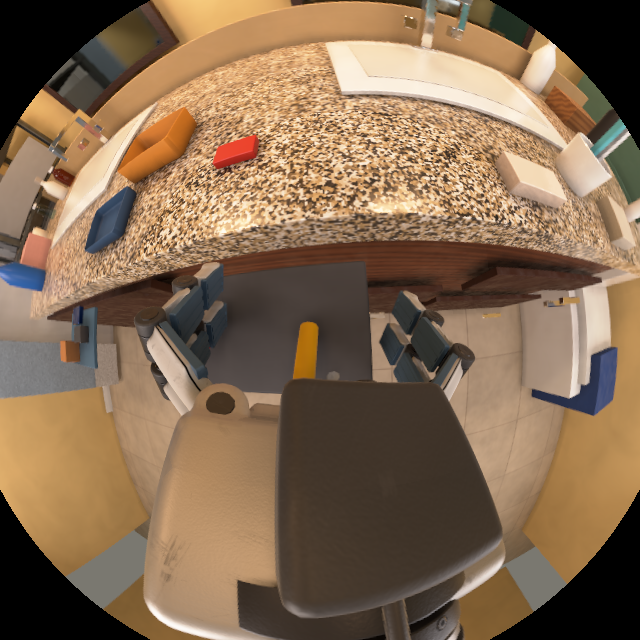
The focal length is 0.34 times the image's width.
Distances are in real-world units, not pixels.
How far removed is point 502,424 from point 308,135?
63.25 inches

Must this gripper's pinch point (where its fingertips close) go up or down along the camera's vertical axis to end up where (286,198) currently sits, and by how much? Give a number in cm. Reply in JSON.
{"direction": "up", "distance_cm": 10.9}

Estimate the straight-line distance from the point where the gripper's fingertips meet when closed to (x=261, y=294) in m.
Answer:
0.04

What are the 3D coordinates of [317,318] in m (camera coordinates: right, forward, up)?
(-0.002, 0.145, 0.001)

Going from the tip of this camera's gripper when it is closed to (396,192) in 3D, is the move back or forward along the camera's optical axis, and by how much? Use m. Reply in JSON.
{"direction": "forward", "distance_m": 0.026}

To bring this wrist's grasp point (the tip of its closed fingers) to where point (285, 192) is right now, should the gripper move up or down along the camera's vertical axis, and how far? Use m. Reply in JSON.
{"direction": "up", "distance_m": 0.117}

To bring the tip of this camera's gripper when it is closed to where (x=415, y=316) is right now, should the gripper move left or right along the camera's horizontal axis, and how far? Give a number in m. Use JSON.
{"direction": "right", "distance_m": 0.066}

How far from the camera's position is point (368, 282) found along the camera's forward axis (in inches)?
23.16

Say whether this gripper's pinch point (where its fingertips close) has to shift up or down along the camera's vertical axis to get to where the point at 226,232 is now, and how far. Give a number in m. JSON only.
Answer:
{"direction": "up", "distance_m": 0.079}

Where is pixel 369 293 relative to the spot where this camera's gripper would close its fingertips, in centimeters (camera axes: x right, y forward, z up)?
(13.2, 38.9, 5.8)

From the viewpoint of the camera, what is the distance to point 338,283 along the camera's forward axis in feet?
0.48

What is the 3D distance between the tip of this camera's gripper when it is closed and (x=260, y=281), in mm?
41

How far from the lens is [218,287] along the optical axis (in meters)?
0.13

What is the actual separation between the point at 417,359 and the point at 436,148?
0.792 feet

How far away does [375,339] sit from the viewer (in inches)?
41.81

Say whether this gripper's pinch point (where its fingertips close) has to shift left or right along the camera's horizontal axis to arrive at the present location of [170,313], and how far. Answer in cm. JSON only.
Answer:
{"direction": "left", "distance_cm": 5.5}

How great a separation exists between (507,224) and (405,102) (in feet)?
0.74

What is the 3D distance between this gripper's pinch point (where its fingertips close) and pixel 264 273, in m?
0.04

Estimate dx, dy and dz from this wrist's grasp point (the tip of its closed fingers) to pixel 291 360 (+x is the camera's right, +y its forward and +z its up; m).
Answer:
(-0.012, -0.004, -0.037)

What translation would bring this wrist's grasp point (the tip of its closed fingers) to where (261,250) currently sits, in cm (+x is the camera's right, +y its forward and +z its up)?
(-6.3, 9.6, 7.4)
